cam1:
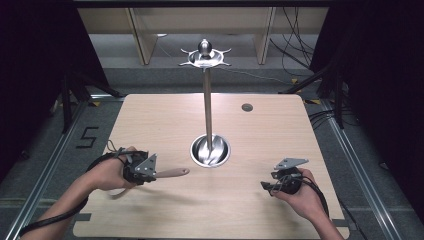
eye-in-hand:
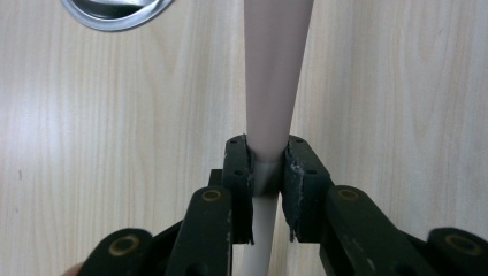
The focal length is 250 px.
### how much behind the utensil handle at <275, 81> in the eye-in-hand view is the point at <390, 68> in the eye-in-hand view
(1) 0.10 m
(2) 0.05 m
(1)

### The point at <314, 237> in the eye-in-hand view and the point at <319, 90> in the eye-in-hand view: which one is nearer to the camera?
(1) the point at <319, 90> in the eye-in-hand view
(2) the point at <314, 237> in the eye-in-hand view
(2)

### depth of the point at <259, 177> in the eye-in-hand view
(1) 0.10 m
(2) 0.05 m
(1)

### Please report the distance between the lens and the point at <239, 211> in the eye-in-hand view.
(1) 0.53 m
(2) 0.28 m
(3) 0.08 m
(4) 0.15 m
(3)

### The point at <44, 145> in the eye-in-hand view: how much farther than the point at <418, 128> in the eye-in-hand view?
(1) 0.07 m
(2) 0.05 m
(1)

